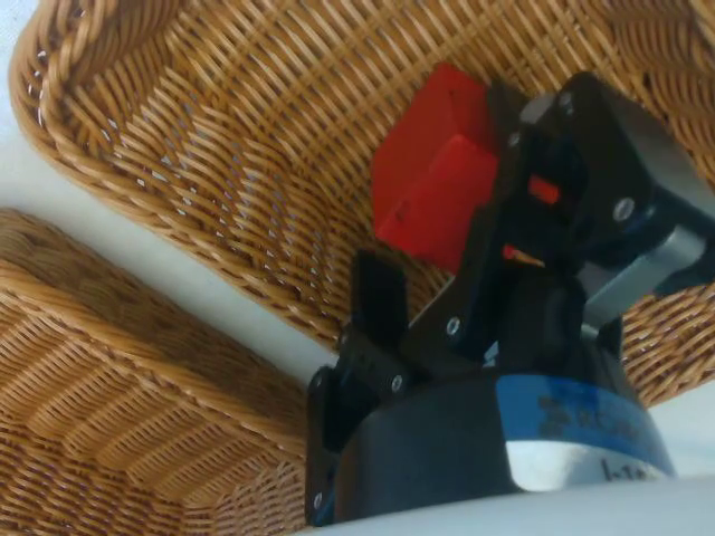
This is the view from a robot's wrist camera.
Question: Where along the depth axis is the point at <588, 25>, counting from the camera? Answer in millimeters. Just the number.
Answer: 252

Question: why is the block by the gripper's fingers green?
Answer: it's not green, it's red

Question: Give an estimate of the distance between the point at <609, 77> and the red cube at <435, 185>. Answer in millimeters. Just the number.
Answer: 100

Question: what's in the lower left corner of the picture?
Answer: a brown wicker basket

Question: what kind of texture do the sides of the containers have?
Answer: they have a woven, wicker-like texture.

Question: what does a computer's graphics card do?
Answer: it handles the work of drawing images and video for the screen.

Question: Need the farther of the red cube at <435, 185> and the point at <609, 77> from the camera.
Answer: point at <609, 77>

